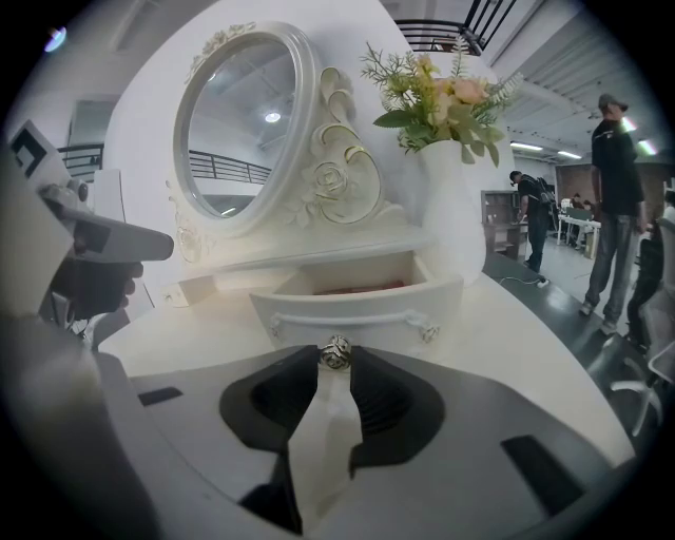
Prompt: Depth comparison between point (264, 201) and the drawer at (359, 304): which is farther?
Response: Point (264, 201) is the more distant one.

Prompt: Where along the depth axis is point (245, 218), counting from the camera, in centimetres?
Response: 31.5cm or so.

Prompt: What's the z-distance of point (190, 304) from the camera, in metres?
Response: I'd say 0.355m.

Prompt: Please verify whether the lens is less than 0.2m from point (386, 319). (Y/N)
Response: Y.

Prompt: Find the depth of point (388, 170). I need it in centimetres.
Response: Its depth is about 25.1cm.

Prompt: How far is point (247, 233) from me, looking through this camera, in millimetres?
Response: 335mm from the camera.

